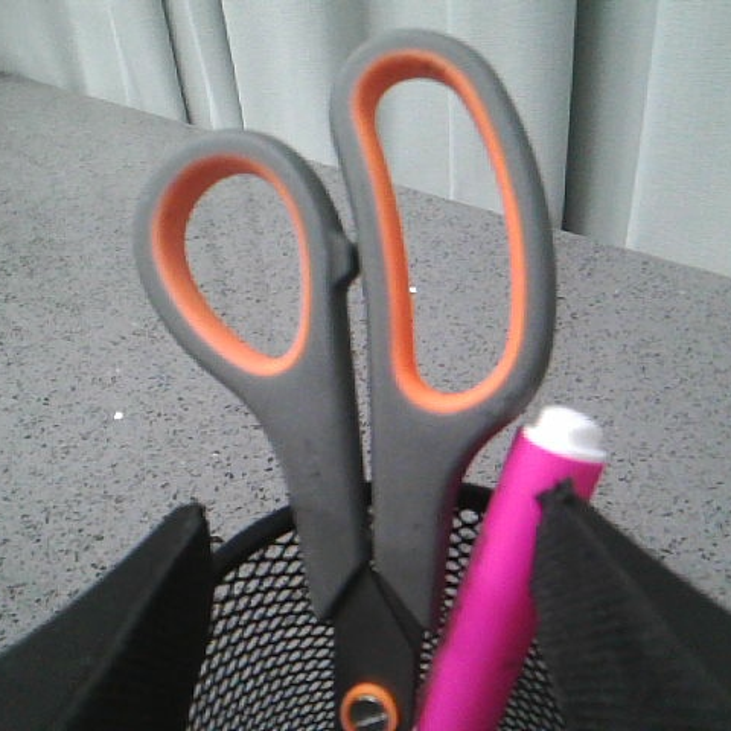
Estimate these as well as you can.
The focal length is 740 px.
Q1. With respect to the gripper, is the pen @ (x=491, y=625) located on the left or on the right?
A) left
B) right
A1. B) right

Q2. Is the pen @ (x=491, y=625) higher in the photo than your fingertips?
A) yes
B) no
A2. B) no

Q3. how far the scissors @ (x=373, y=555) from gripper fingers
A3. 0.9 cm

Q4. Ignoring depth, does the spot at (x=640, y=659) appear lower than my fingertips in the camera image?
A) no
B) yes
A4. B) yes

